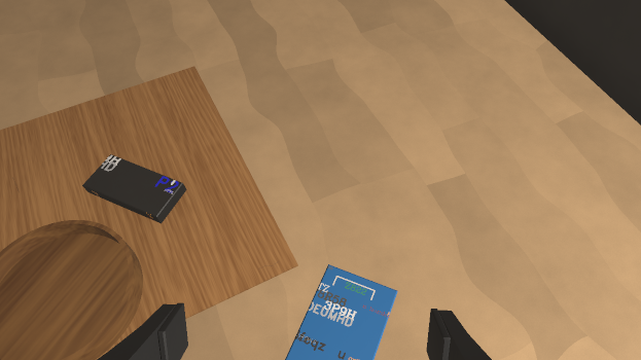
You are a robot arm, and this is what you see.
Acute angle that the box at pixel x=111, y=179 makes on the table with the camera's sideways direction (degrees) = 25
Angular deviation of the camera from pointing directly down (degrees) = 35
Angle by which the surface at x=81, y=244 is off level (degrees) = 0
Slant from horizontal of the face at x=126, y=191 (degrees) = 0
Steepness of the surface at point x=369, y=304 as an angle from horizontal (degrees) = 0
